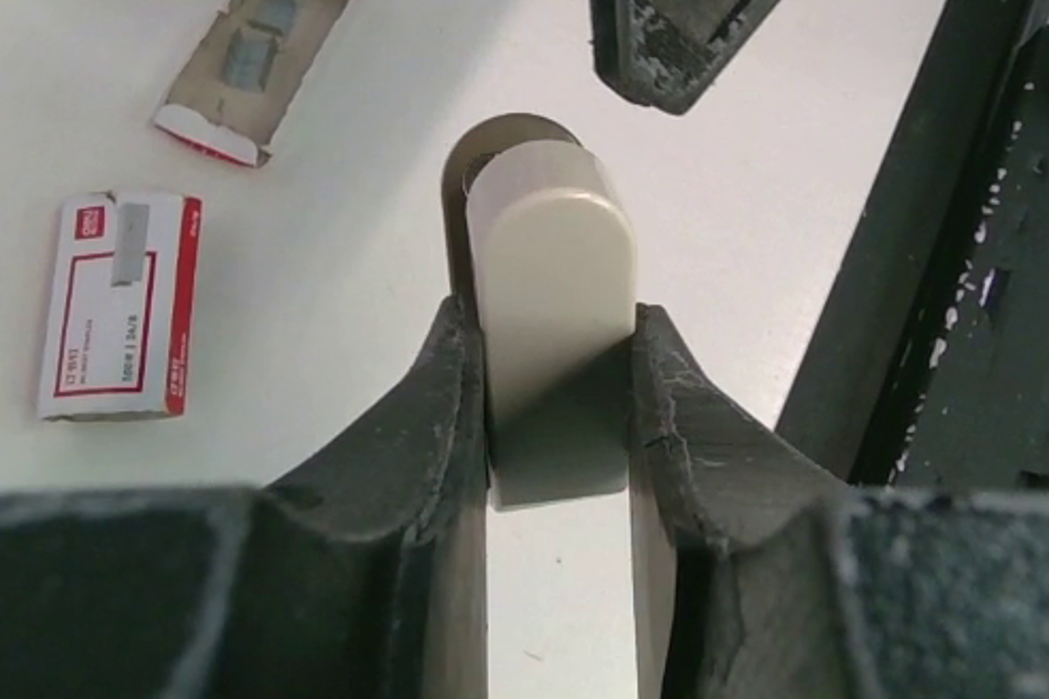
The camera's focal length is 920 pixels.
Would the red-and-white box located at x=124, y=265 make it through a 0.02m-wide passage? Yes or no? No.
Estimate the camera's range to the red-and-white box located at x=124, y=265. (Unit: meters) About 0.273m.
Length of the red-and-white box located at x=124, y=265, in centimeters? About 6.8cm.
